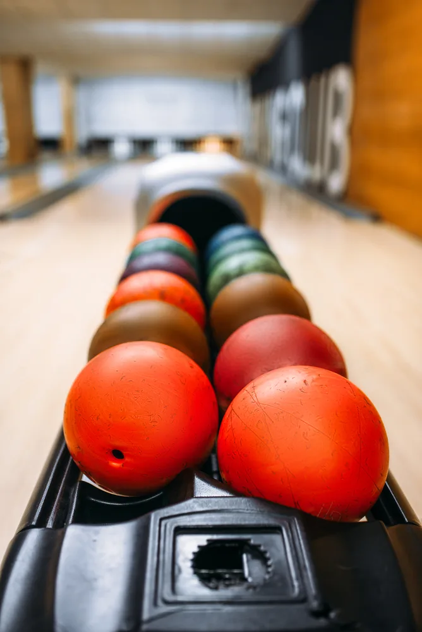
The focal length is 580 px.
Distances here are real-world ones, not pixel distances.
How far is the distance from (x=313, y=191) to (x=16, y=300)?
4.03 metres

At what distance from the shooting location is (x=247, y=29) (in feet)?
22.0

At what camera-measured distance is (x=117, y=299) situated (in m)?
1.39

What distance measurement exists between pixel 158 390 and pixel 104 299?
4.75ft

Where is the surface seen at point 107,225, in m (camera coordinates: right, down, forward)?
(-0.71, -0.62, 4.03)

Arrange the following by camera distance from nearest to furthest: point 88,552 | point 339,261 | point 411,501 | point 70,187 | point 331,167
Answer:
point 88,552 < point 411,501 < point 339,261 < point 331,167 < point 70,187

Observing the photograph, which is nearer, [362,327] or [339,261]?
[362,327]

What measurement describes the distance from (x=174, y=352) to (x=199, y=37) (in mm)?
7086

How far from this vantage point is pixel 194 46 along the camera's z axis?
25.6ft

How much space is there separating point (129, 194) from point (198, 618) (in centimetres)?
574

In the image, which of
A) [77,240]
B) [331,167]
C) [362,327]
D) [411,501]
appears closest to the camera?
[411,501]

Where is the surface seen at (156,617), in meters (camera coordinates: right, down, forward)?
(-0.05, 0.27, 0.52)

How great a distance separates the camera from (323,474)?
712 mm

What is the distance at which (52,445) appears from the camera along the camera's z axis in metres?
1.17

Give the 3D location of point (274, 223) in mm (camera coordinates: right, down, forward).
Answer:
(443, -645, 4070)

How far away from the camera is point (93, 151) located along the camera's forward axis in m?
14.6

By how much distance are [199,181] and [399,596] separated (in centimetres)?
184

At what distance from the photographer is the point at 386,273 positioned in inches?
105

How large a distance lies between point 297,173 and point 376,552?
6600 millimetres

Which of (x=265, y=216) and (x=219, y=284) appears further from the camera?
(x=265, y=216)

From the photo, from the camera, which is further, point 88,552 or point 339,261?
point 339,261

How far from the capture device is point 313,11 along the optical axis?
5594 mm

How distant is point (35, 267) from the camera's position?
9.08ft
